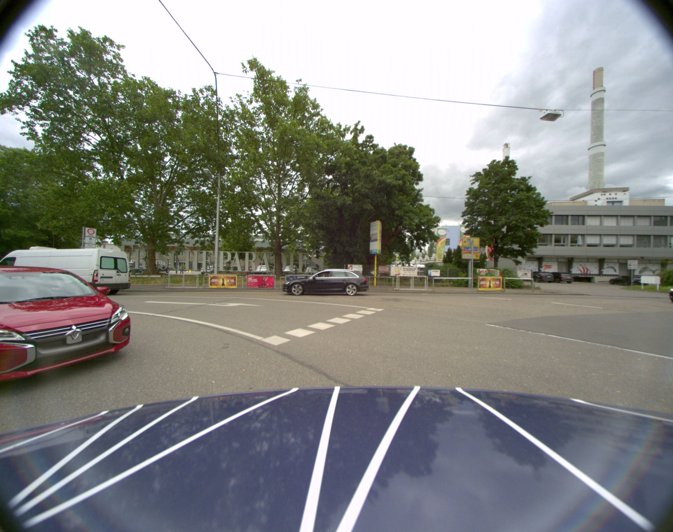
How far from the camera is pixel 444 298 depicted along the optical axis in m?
13.4

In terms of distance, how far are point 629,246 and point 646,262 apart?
21.4ft

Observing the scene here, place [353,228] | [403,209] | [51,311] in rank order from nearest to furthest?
[51,311] < [403,209] < [353,228]

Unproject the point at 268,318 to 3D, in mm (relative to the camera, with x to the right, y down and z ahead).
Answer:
(-2137, 1527, 7283)

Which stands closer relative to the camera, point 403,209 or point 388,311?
point 388,311

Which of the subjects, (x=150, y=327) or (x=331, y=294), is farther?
(x=331, y=294)

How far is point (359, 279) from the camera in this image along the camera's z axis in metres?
12.6

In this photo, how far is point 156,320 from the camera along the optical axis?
6.80 metres

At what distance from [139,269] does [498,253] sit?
3515cm

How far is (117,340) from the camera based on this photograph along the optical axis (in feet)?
12.0

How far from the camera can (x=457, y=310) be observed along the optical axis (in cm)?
888

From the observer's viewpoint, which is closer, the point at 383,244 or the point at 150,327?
the point at 150,327

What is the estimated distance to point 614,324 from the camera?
716cm

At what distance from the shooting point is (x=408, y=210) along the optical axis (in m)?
18.8

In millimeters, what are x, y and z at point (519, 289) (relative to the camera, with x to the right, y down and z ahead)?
(15202, 1725, 19753)

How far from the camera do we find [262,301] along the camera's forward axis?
10.4 m

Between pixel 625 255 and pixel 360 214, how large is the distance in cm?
4711

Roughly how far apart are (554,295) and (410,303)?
42.8 feet

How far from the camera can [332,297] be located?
12.6 metres

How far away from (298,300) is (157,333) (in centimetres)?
623

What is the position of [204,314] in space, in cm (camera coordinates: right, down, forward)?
(-434, 149, 770)

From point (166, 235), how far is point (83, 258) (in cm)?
1530

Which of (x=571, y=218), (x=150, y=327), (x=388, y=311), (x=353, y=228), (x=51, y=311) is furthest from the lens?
(x=571, y=218)
